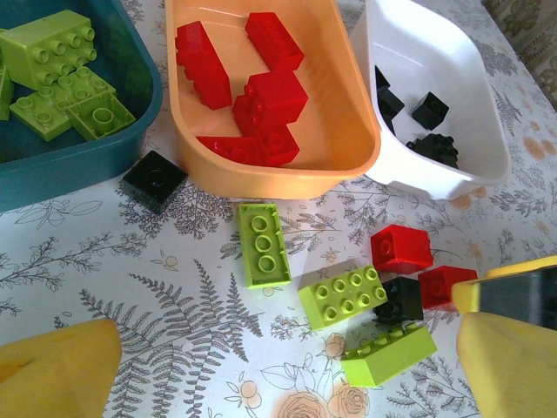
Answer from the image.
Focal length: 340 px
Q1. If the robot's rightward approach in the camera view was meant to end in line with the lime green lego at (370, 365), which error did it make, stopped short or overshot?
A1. stopped short

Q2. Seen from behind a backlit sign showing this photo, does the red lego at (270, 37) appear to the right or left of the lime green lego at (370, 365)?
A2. right

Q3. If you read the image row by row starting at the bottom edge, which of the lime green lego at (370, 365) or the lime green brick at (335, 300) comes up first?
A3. the lime green lego

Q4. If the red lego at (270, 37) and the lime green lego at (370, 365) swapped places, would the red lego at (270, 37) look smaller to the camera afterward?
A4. no

